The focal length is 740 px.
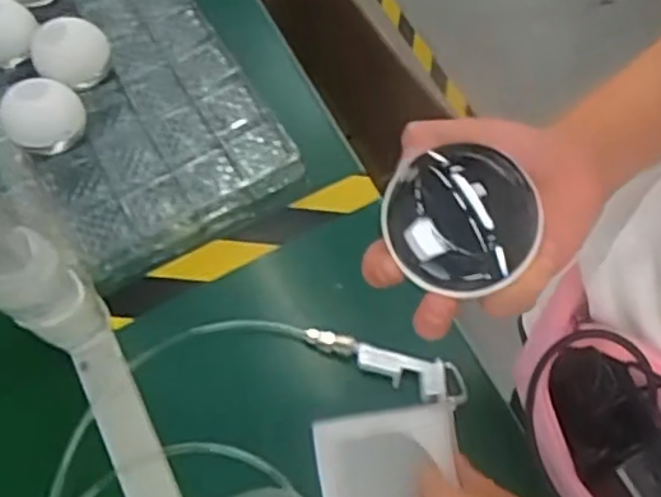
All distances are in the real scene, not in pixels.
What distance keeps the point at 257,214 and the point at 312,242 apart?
6.8cm

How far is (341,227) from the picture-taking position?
831mm

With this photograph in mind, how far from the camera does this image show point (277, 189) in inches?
32.81

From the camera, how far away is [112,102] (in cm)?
91.6

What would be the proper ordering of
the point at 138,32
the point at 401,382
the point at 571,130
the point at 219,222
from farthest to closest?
the point at 138,32
the point at 219,222
the point at 401,382
the point at 571,130

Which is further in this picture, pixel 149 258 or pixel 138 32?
pixel 138 32

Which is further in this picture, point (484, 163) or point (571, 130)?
point (571, 130)

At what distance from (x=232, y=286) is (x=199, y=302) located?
0.037 m

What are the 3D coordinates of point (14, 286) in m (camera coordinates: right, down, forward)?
(-0.247, 0.029, 0.650)

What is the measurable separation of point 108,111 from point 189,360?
1.051 ft

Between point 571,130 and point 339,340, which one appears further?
point 339,340

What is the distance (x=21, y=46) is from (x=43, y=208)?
0.695 ft

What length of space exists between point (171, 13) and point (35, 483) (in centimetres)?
59.1

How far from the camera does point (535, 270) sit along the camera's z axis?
360 millimetres

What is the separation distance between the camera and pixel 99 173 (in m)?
0.869

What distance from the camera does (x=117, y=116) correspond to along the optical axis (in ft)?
2.983

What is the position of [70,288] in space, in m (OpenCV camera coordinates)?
(-0.229, 0.035, 0.725)

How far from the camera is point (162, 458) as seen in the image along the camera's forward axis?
742 mm

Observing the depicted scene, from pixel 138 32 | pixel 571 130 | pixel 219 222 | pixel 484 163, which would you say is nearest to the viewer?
pixel 484 163

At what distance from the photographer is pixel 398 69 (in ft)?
5.703

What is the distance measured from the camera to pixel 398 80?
69.01 inches

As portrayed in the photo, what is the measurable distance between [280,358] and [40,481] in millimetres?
382

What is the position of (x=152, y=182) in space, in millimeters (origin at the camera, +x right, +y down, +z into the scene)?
(-188, -73, 851)
